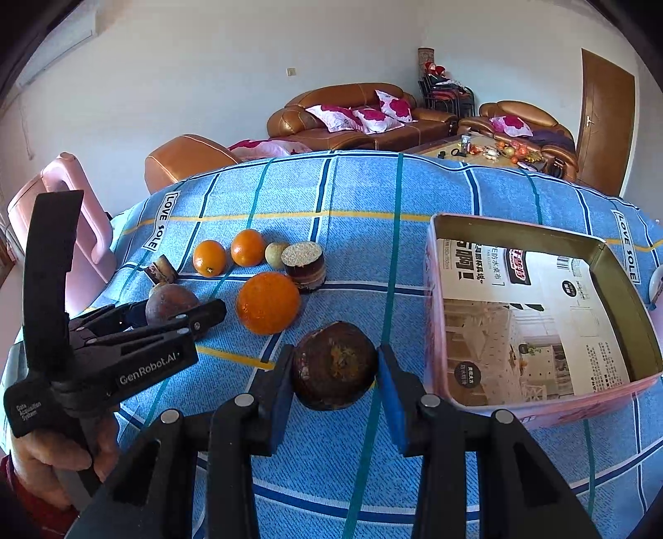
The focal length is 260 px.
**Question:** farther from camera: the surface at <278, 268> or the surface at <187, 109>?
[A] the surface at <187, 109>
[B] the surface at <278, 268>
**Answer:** A

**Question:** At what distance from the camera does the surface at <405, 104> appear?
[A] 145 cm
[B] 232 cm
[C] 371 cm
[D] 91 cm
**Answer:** B

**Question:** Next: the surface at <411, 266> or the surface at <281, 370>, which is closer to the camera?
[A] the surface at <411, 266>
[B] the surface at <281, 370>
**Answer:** B

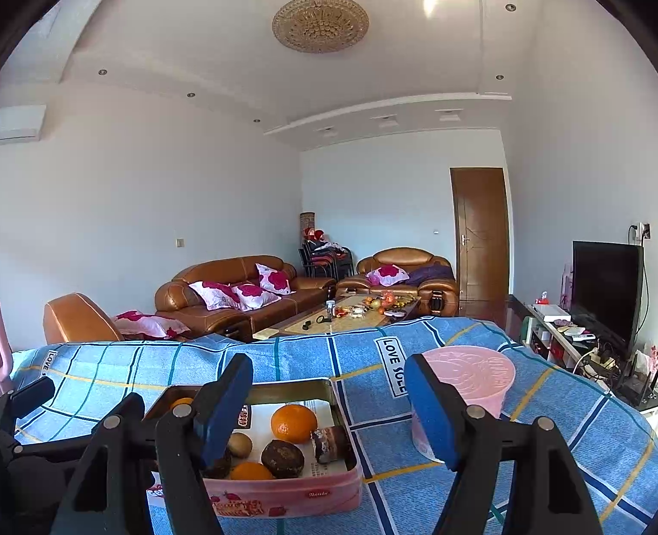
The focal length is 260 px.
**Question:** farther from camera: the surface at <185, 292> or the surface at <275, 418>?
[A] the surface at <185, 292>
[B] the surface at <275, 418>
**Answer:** A

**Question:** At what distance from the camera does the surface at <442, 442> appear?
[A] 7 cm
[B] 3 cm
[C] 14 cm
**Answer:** A

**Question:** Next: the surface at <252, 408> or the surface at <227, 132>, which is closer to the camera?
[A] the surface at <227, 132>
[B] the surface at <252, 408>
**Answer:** B

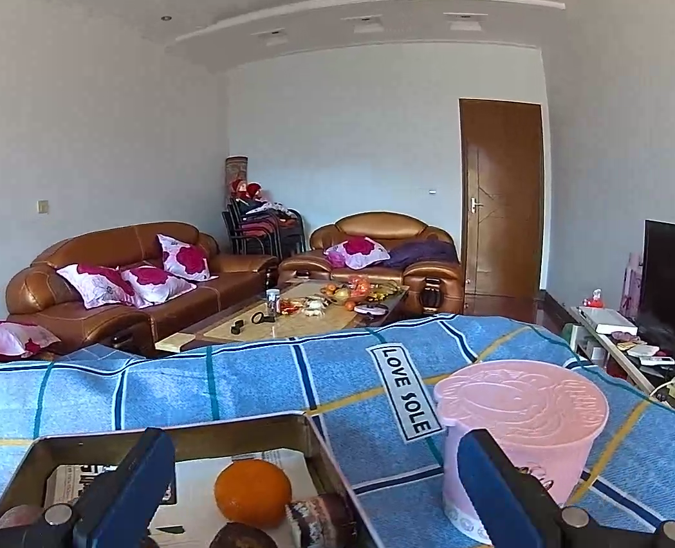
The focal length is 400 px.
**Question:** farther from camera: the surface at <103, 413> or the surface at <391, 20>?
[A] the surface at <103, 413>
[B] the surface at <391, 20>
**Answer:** B

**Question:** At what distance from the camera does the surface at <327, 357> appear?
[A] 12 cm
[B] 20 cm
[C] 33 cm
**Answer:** C

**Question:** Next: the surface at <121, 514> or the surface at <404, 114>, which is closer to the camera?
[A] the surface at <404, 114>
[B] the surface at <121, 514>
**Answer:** B

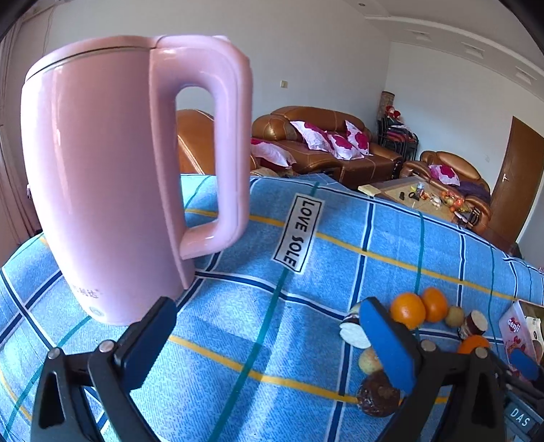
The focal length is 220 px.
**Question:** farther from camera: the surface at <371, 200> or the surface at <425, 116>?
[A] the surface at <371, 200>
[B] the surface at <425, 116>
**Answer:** B

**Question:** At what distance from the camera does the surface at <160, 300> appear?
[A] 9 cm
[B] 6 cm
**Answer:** A

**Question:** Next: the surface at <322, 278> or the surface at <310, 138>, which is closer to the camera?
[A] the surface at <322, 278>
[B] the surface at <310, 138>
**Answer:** A

